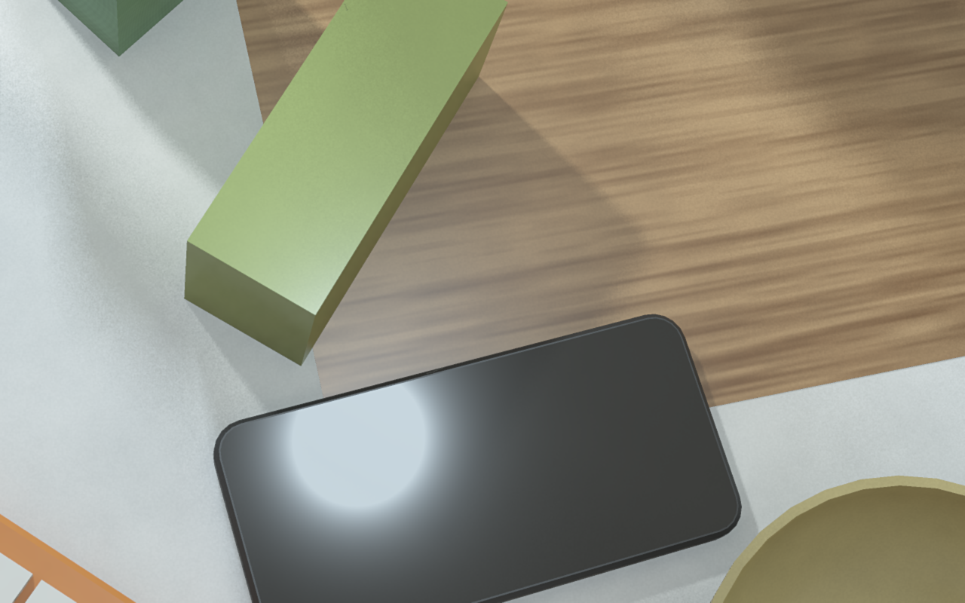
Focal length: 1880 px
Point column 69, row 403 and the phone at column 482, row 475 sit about 4.9 inches from each other.
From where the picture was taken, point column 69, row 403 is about 22.0 inches away.
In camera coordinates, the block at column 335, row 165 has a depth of 21.2 inches.
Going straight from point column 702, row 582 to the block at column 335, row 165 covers 6.7 inches.
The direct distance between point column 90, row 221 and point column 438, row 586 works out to 6.1 inches.
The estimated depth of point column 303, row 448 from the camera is 22.0 inches.
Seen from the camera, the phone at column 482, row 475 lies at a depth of 22.2 inches.
